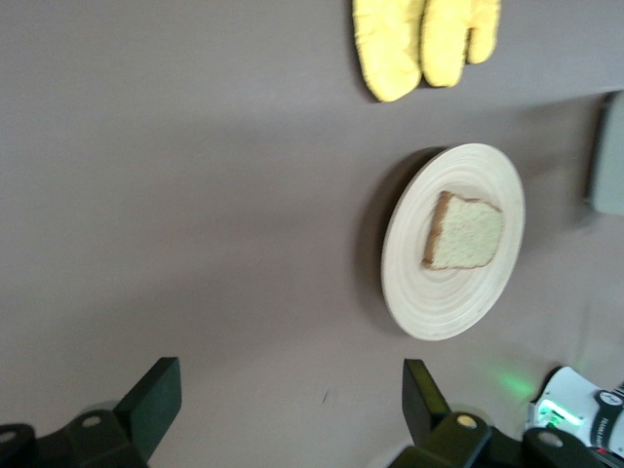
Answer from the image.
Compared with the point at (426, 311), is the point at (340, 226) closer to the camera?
Yes.

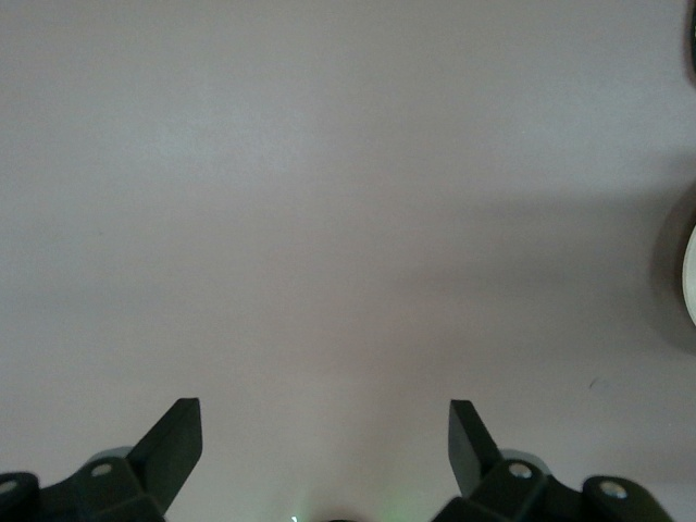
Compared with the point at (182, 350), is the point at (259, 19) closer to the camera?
Yes.

